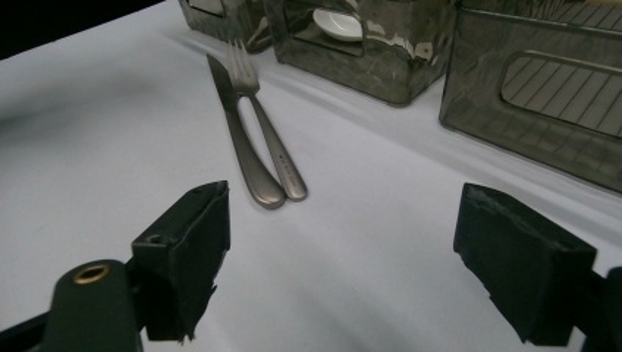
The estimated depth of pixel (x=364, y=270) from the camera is 0.15 m.
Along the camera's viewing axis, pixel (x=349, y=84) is 0.26 m out.
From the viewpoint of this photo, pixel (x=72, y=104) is 0.32 m away.
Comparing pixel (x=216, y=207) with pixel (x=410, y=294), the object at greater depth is pixel (x=410, y=294).
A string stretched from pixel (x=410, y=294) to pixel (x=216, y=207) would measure 0.10 m.
